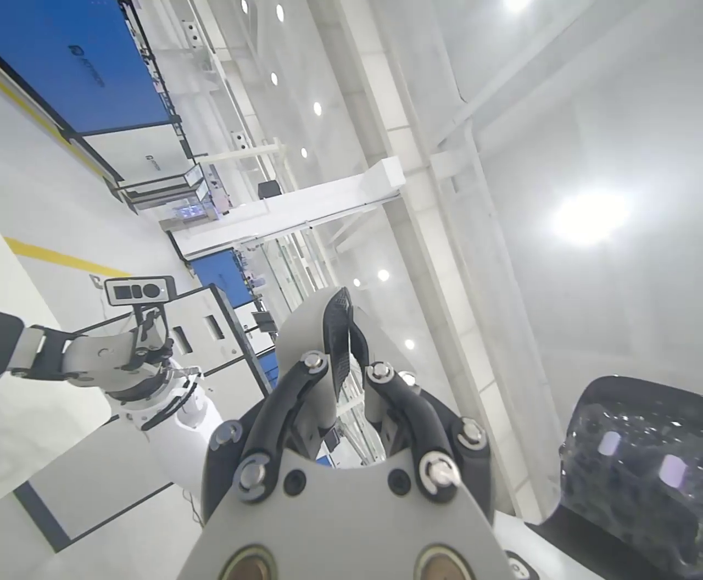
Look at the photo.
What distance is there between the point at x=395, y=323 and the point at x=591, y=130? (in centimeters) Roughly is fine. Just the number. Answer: 307
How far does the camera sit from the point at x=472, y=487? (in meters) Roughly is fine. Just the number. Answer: 0.06
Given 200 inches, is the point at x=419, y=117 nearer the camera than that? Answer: Yes.
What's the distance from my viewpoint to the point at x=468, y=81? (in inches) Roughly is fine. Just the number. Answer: 88
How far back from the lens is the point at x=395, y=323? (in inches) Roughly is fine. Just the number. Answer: 166
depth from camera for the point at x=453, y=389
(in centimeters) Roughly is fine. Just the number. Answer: 376
